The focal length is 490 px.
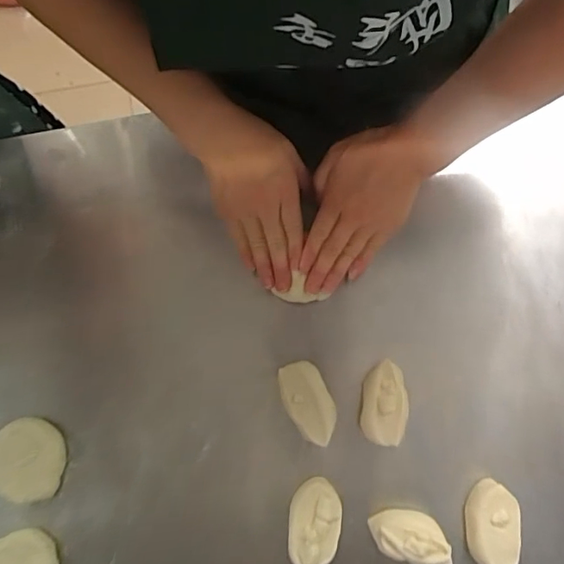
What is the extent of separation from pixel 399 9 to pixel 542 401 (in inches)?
14.11

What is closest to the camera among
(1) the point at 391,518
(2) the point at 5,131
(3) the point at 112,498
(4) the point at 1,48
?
(1) the point at 391,518

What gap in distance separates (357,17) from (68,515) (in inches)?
18.19

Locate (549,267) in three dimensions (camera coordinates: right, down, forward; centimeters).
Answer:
(26.4, -1.4, 46.7)

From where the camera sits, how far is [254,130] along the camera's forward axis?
1.446ft

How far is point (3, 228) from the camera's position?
523 millimetres

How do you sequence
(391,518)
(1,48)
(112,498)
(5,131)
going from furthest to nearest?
(1,48), (5,131), (112,498), (391,518)

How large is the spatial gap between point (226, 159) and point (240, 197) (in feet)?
0.121

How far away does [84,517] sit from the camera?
1.487ft

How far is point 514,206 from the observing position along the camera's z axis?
48.5 cm

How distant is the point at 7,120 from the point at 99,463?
16.15 inches

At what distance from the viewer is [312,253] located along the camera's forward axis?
0.464 metres

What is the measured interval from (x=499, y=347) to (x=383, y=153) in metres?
0.215

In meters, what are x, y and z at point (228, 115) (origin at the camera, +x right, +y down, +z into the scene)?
(-0.046, -0.144, 0.430)

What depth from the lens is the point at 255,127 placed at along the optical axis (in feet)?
1.448

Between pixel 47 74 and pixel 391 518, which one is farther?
pixel 47 74

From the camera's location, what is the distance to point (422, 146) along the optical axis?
0.425 m

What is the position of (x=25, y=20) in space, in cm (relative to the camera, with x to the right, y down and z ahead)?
(-71.4, -73.4, 144.0)

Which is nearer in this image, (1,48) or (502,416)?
(502,416)

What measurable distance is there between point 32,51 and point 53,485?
134.0 cm

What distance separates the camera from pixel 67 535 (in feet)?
1.483

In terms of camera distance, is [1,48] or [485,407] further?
[1,48]

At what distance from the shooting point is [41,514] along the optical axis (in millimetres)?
455
